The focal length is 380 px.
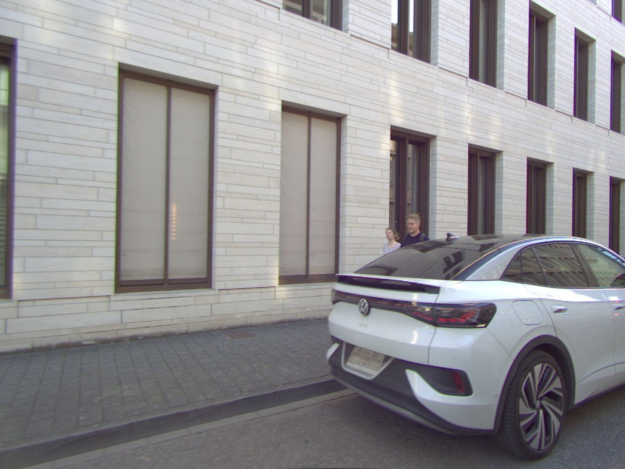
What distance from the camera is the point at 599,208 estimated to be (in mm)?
12197

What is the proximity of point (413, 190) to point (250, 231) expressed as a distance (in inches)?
164

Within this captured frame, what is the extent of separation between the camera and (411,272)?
3.13m

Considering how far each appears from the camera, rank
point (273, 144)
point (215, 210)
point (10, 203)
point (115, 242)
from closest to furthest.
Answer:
point (10, 203)
point (115, 242)
point (215, 210)
point (273, 144)

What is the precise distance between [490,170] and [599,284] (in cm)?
703

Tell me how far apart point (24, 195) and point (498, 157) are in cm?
958

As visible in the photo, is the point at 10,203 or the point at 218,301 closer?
the point at 10,203

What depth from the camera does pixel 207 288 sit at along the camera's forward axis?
608cm

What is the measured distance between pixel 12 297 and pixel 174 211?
2.15 meters

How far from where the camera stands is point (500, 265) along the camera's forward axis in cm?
288

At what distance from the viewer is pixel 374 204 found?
7490 millimetres

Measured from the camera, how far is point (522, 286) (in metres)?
2.87

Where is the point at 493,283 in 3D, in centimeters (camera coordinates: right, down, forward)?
(133, 35, 276)

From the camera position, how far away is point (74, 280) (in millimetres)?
5066

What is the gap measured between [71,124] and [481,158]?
29.3 ft

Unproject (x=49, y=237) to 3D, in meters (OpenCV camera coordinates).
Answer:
(-3.25, 0.04, 4.96)

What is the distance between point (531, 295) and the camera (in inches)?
110

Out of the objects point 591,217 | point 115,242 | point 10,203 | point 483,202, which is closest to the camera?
point 10,203

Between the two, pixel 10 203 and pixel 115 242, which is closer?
pixel 10 203

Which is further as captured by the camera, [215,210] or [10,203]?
[215,210]

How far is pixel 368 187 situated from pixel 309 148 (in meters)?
1.35

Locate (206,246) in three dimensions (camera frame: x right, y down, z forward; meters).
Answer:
(-1.66, 0.18, 6.12)

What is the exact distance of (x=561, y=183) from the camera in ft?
36.2
